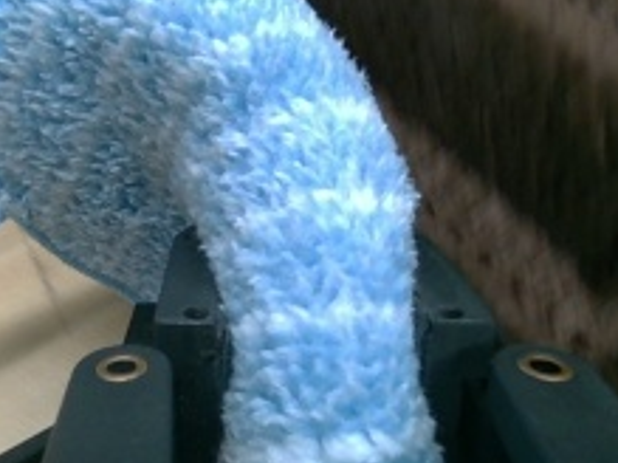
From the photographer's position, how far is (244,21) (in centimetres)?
7.8

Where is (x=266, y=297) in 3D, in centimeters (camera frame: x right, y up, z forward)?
(-0.5, -0.8, 7.3)

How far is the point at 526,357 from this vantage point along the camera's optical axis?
78 millimetres

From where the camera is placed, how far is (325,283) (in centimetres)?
7.3

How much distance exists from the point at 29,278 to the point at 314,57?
0.136m

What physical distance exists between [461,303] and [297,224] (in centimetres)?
2.4

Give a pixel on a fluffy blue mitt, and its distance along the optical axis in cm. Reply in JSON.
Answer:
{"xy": [227, 165], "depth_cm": 7.7}

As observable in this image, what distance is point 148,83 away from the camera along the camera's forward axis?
0.080m

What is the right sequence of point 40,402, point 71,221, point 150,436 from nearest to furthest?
1. point 150,436
2. point 71,221
3. point 40,402

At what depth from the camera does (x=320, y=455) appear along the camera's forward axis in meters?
0.069

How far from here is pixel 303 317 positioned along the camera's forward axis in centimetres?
7.2

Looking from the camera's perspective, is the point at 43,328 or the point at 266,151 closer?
the point at 266,151

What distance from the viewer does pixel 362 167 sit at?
0.078 metres

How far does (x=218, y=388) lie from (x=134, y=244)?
4.1cm

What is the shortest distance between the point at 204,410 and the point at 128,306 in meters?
0.110

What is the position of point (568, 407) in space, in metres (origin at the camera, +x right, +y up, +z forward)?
(0.027, -0.019, 0.069)

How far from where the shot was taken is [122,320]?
175 mm

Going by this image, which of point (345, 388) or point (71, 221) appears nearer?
point (345, 388)
